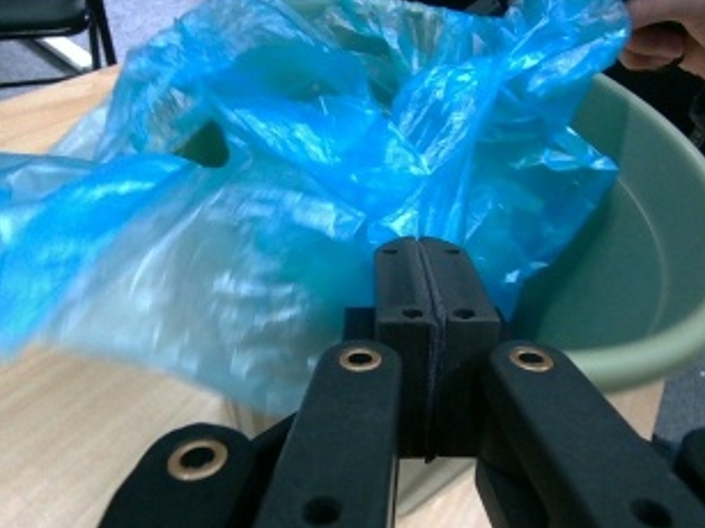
[request] What's the depth of the bin near column 676, row 274 in this frame? Report lengths in cm.
[reply] 18.0 cm
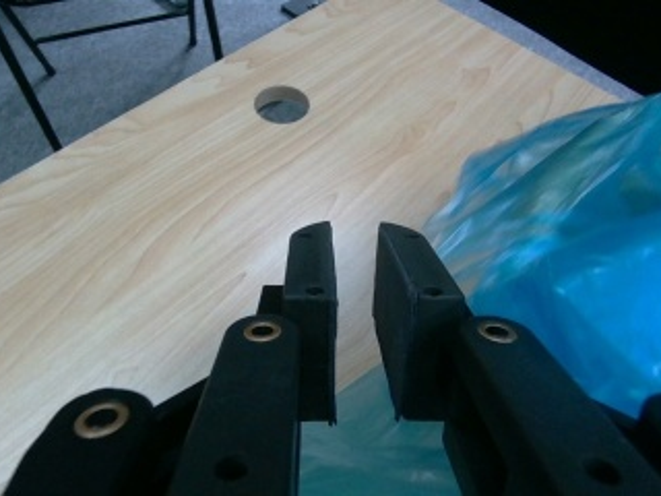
[request] What's the depth of the spot at pixel column 271, row 472 in this frame? Report lengths in cm.
[reply] 4.6 cm
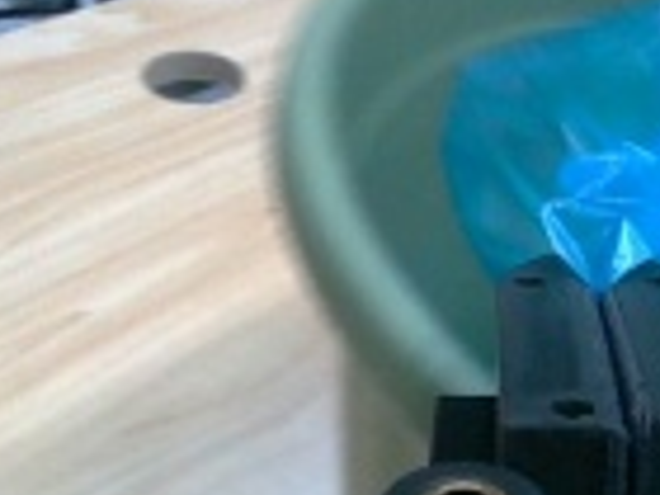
[request] What's the depth of the bin wall near column 365, row 96 in this frame? Report lengths in cm.
[reply] 22.0 cm
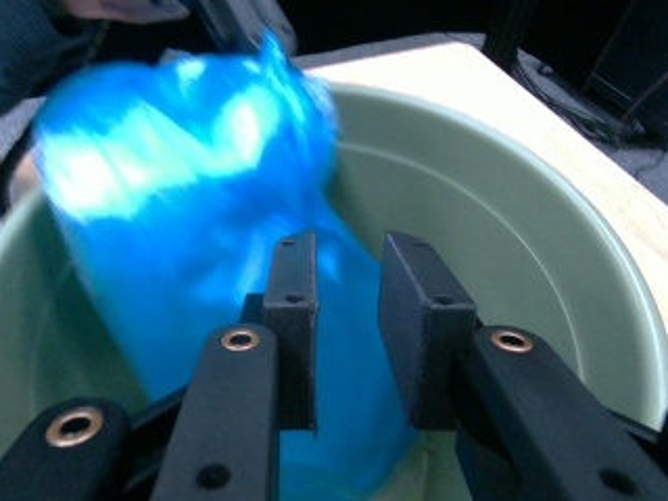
[request] What's the depth of the bag near column 178, row 199 in this frame? Report lengths in cm.
[reply] 14.4 cm
